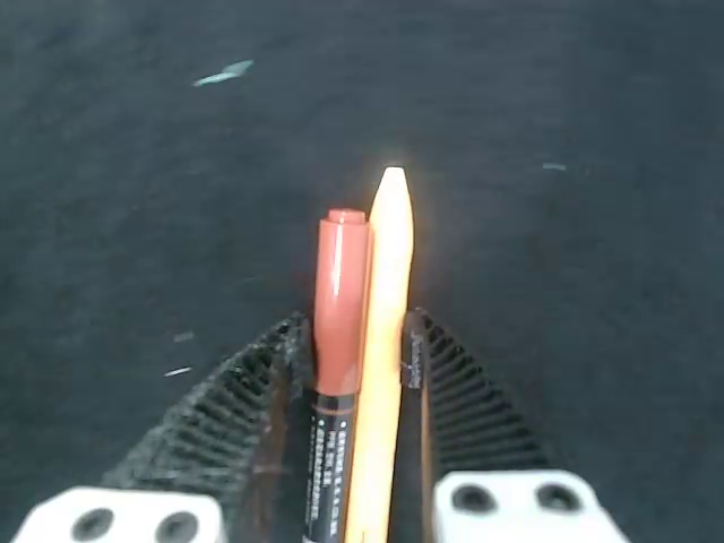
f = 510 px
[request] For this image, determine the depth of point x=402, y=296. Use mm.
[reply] About 127 millimeters
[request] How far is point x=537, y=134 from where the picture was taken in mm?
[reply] About 122 millimeters
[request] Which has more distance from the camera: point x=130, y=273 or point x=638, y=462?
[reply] Point x=638, y=462
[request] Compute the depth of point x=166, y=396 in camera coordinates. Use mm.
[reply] About 124 millimeters
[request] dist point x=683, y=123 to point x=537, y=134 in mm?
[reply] About 37 millimeters
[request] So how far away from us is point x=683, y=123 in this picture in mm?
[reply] About 125 millimeters
